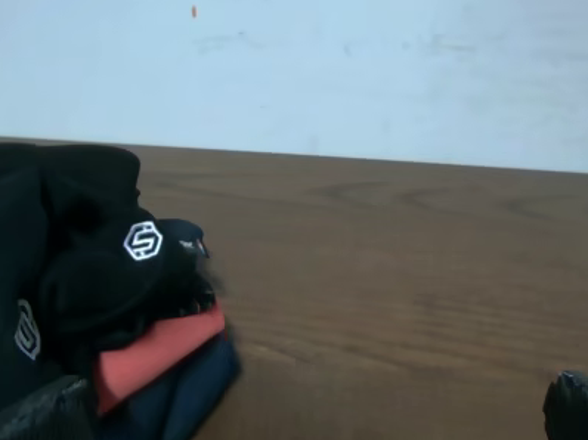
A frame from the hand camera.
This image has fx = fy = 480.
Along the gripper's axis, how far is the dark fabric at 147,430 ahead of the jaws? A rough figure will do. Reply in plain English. The approach depth from the fingertips to the dark fabric at 147,430 is about 9 cm.
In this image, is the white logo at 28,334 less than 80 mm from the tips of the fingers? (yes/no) No.
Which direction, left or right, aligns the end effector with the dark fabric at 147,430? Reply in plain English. Horizontally, the dark fabric at 147,430 is offset from the gripper to the left.
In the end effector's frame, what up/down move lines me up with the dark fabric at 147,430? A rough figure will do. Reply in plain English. The up/down move of the end effector in its own frame that lines it up with the dark fabric at 147,430 is 11 cm down.
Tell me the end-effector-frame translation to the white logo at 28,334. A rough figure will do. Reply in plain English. The TCP reaches the white logo at 28,334 after a tool-frame translation of 10 cm left, 4 cm down and 6 cm forward.
